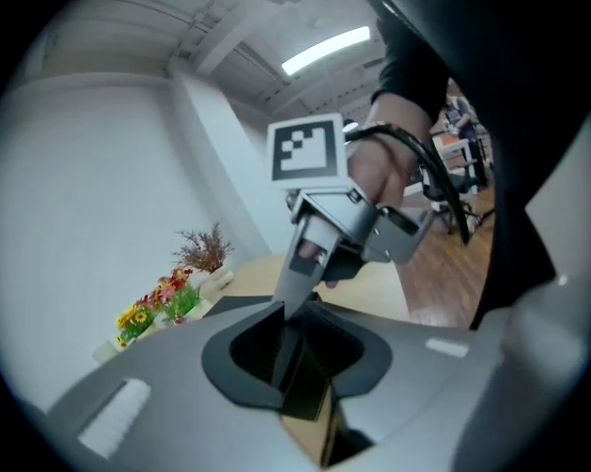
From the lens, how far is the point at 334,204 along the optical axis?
4.26 inches

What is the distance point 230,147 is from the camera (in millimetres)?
1022

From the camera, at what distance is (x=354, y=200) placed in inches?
4.20

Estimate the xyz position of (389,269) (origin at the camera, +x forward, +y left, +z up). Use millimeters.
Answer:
(240, -181, -65)

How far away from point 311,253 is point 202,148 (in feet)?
4.271

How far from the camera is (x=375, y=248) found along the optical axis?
119mm

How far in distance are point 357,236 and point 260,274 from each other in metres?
0.469

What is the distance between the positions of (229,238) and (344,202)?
1145mm

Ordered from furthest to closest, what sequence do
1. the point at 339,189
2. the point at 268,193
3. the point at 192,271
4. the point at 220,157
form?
the point at 268,193, the point at 220,157, the point at 192,271, the point at 339,189

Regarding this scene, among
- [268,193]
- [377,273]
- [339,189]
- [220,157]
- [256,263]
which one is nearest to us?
[339,189]

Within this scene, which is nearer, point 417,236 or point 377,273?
point 417,236

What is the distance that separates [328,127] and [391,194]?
0.296 feet

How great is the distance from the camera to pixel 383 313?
172 millimetres

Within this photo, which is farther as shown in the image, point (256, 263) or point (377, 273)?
point (256, 263)

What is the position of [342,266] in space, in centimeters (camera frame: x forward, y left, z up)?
(15.5, -5.3, -3.4)

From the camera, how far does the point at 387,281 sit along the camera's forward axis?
220mm

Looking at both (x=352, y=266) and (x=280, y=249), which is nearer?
(x=352, y=266)

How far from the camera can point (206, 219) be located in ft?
3.144

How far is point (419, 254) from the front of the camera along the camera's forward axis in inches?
44.50

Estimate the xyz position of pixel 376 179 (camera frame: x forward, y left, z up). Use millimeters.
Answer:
(117, -76, 53)

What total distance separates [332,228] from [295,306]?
81 millimetres

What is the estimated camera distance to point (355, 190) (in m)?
0.106

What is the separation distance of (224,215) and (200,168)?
0.454m
